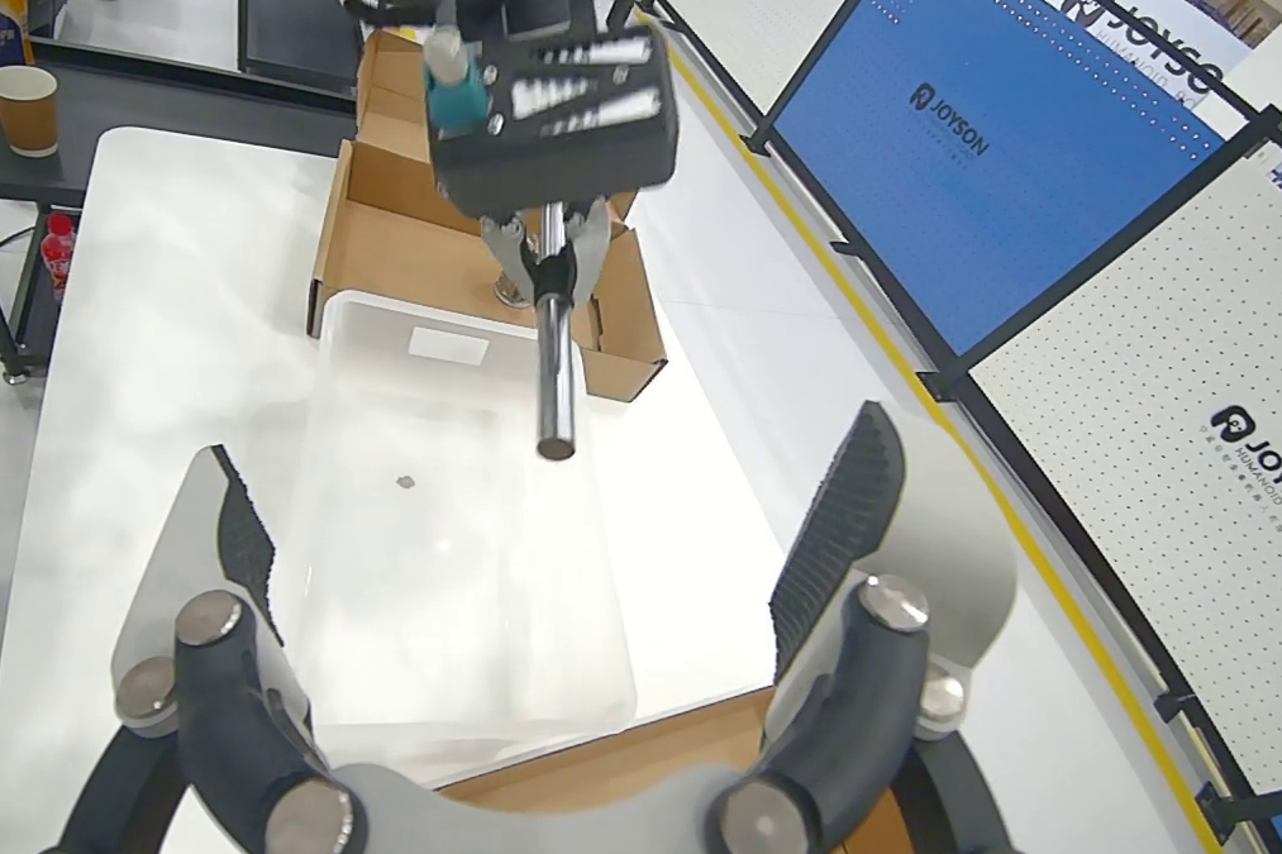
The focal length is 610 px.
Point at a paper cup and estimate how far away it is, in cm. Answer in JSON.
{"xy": [22, 90], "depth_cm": 66.9}
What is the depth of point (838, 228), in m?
2.228
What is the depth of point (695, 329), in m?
1.712
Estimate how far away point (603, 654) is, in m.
0.357
